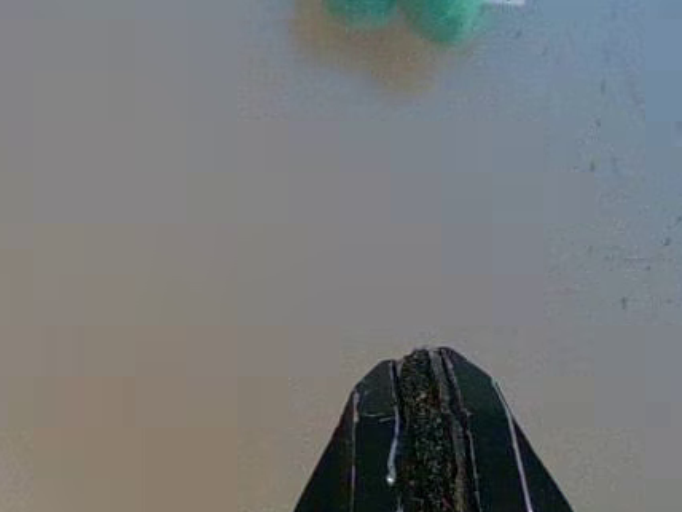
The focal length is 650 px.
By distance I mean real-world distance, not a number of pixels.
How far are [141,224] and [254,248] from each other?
0.214 feet

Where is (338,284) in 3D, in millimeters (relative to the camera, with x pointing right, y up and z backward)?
(-1, -15, -329)

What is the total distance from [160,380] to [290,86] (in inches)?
9.22

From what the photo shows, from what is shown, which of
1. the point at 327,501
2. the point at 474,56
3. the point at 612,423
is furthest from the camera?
the point at 612,423

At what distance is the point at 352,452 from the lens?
80mm

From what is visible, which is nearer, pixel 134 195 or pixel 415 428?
pixel 415 428

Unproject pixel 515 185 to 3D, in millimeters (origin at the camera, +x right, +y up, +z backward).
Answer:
(72, 29, -271)

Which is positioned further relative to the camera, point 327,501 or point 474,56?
point 474,56

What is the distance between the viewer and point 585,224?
0.892ft

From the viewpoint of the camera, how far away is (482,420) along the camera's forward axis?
84mm

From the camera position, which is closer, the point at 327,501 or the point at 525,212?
the point at 327,501

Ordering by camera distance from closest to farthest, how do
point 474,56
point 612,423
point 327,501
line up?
1. point 327,501
2. point 474,56
3. point 612,423

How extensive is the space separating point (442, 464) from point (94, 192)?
308mm

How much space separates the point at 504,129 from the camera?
0.26 metres

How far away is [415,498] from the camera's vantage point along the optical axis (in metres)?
0.07

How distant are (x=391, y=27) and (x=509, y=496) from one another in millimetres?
206

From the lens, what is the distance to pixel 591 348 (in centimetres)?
30.6

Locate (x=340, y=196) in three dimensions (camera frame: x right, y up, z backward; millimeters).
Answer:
(0, 26, -299)

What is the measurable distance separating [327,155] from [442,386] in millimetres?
208

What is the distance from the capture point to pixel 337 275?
32.6cm

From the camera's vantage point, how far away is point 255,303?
355mm

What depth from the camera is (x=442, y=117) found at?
263mm

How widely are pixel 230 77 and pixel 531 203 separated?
0.14m
